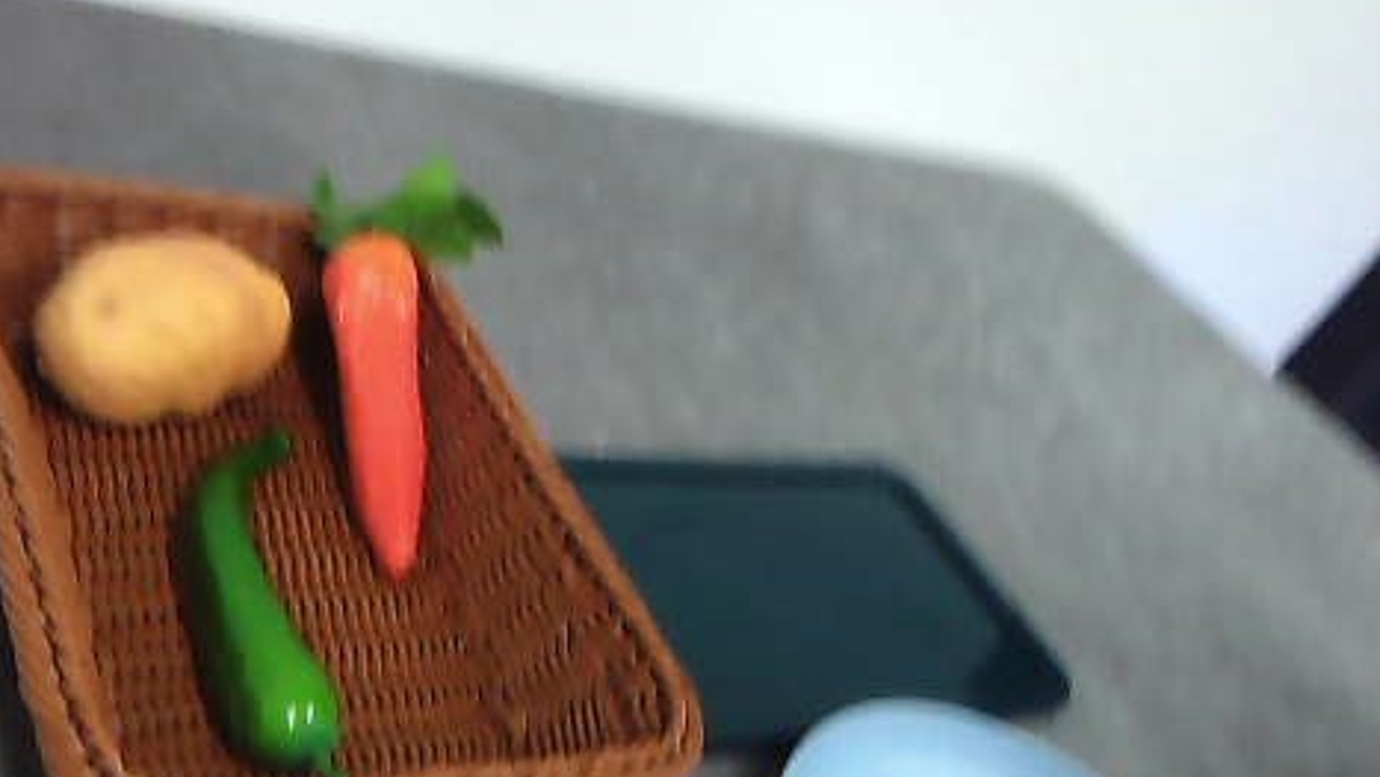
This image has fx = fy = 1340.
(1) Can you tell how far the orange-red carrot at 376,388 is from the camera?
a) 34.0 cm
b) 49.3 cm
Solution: b
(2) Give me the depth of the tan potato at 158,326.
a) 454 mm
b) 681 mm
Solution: a
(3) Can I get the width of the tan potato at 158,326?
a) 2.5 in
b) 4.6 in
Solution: a
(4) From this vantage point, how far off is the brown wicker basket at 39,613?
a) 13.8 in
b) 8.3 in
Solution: a
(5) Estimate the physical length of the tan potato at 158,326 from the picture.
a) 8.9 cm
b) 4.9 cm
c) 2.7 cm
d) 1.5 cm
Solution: a
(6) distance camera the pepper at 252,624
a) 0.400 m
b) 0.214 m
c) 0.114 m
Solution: a
